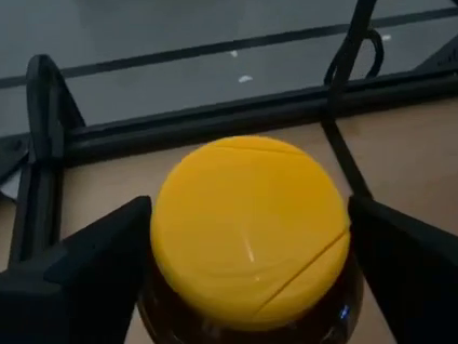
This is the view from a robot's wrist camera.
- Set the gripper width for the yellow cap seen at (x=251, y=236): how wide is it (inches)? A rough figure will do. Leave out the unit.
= 2
